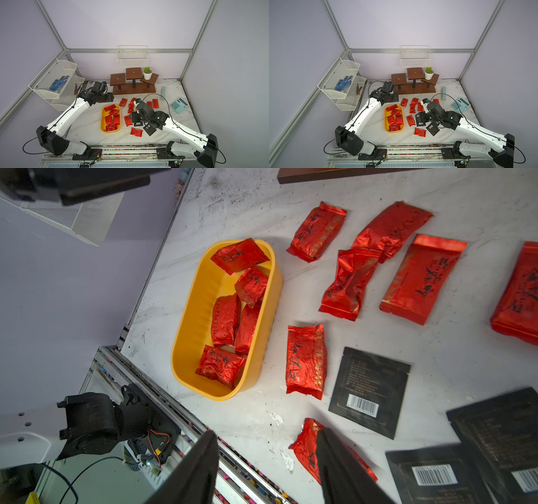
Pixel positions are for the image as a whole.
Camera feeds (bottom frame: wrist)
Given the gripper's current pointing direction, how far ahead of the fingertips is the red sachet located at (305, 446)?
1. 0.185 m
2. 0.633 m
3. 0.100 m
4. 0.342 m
3
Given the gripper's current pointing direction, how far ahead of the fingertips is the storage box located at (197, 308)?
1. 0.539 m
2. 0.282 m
2
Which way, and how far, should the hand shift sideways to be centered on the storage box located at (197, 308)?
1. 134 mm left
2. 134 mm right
1
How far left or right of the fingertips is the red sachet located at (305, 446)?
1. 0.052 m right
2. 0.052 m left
1
